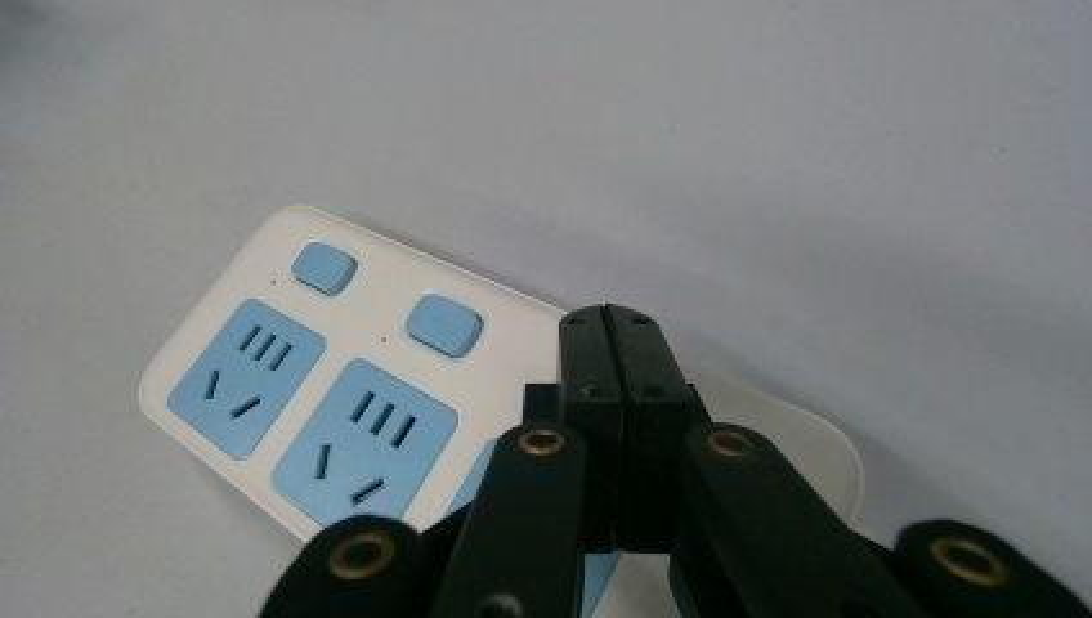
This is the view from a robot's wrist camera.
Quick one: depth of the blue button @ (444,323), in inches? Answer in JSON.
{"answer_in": 5.2}
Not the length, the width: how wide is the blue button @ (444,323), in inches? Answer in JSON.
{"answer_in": 0.5}
